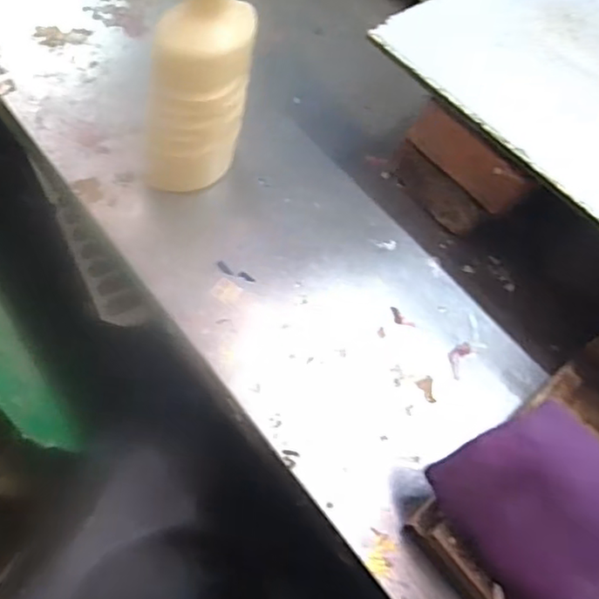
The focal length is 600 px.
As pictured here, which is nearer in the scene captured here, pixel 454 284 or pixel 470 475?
pixel 470 475

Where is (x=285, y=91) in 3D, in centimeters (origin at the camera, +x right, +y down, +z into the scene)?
(-1.9, -24.4, 68.4)

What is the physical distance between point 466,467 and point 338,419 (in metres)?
0.100

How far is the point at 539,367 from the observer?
0.583 metres

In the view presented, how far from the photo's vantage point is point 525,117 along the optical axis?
56.0cm

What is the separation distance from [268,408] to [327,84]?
1.358ft

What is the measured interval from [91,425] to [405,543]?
13.35 inches

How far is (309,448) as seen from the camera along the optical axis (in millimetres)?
498

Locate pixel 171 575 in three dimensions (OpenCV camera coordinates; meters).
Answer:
(-0.108, 0.222, 0.501)

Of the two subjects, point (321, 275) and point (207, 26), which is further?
point (321, 275)

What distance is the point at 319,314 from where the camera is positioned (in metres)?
0.558

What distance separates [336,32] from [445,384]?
0.460 meters

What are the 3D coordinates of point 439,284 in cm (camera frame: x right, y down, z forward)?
(12.7, -1.7, 60.1)

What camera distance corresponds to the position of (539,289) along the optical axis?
24.48 inches

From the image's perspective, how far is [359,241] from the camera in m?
0.604

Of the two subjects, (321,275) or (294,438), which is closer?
(294,438)

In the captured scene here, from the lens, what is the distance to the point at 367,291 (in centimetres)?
58.0

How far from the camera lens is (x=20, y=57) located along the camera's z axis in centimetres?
61.6

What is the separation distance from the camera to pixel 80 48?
63.8 cm

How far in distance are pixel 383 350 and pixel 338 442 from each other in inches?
3.75

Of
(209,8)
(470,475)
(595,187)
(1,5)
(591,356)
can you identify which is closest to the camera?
(209,8)

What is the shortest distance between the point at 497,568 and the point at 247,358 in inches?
8.99

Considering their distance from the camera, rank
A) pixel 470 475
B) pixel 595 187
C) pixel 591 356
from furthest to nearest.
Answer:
pixel 591 356 > pixel 595 187 > pixel 470 475
